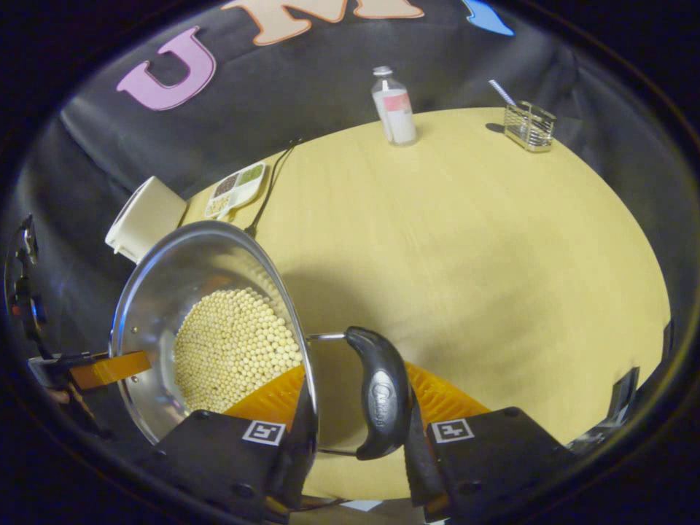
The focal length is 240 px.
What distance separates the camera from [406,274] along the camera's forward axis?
26.5cm

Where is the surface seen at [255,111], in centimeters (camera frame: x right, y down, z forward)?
(-22.7, -41.3, 41.8)

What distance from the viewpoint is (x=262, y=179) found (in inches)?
18.82

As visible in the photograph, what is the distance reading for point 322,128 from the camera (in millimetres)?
505

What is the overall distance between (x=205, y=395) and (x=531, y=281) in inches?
14.66

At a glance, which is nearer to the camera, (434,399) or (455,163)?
(434,399)

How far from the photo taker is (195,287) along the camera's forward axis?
20.6cm

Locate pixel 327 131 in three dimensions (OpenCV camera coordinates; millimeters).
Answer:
(-58, -381, 515)

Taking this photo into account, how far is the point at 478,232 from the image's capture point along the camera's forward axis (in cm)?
26.4

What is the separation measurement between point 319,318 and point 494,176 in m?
0.356

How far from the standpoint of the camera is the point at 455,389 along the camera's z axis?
0.092 metres

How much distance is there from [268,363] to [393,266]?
0.184 metres

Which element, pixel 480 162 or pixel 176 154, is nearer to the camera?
pixel 480 162

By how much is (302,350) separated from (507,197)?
343 millimetres

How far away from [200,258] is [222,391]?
13.9 cm

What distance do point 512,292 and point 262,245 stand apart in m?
0.365

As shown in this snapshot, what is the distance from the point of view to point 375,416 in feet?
0.257

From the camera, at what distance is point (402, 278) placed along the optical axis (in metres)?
0.264

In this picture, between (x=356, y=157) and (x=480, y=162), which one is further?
(x=356, y=157)

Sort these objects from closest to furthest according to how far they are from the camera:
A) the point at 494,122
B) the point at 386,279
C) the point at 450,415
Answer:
the point at 450,415, the point at 386,279, the point at 494,122

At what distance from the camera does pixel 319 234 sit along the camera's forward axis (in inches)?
13.35

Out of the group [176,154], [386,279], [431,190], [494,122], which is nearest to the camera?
[386,279]

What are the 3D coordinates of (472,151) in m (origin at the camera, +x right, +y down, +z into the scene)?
(0.225, -0.235, 0.346)
